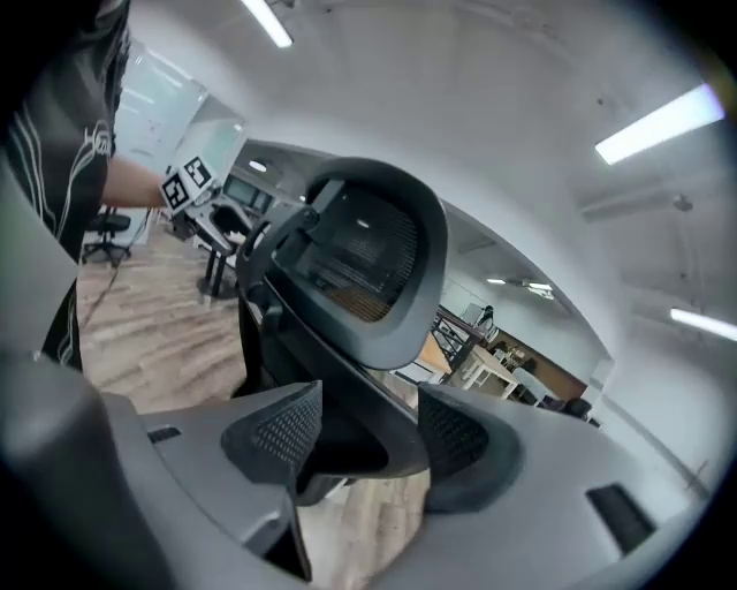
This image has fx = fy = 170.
* **closest between the point at <501, 176> and the chair @ <370, 254>:** The chair @ <370, 254>
* **the chair @ <370, 254> to the point at <351, 145> dist:** 273.5 cm
* **the point at <386, 278> depth value:** 17.5 cm
